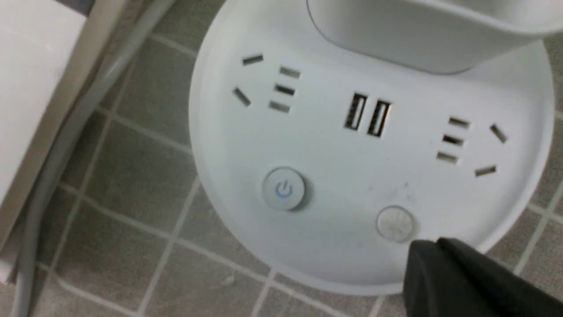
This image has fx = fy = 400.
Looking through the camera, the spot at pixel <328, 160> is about 0.144m away.
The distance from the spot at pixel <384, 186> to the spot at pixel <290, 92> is 0.048m.
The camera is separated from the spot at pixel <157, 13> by 0.164m.
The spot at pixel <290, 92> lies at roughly 0.144m from the camera.
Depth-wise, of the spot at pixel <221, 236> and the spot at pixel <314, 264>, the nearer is the spot at pixel <314, 264>.
